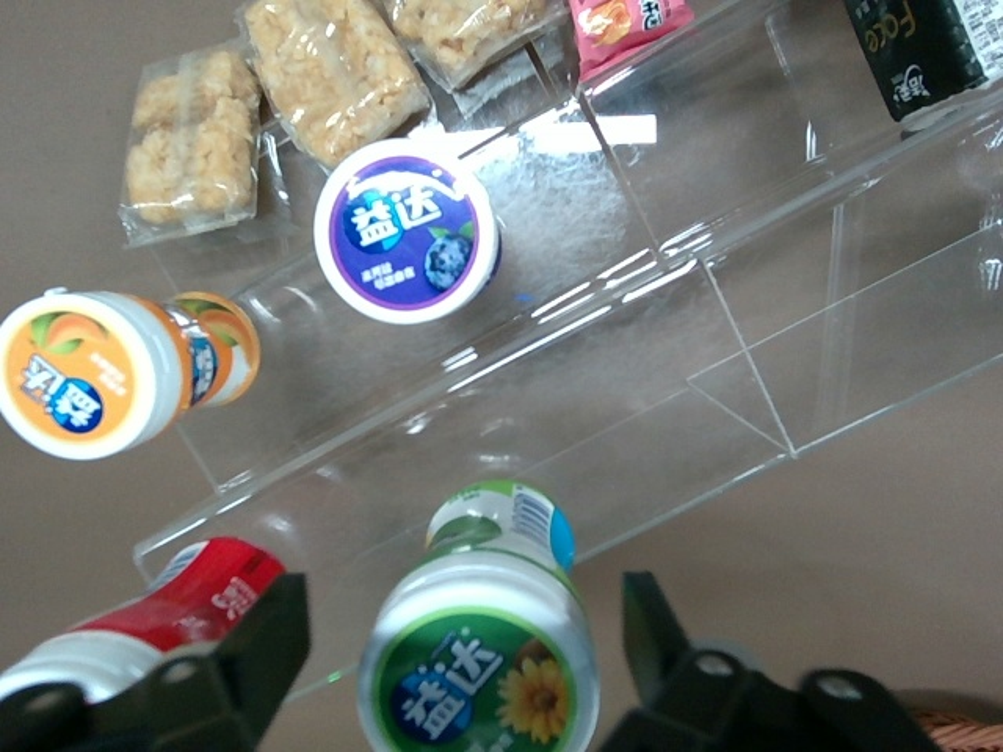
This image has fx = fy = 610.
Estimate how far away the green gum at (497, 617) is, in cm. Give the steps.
Physical size: about 4.6 cm
Endpoints: (378, 617), (585, 617)
Apparent size = 585 - 378 = 207 px
Depth = focal length * physical size / apparent size = 610 * 4.6 / 207 = 13.6 cm
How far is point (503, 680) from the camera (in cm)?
13.0
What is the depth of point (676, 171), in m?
0.332
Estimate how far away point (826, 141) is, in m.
0.325
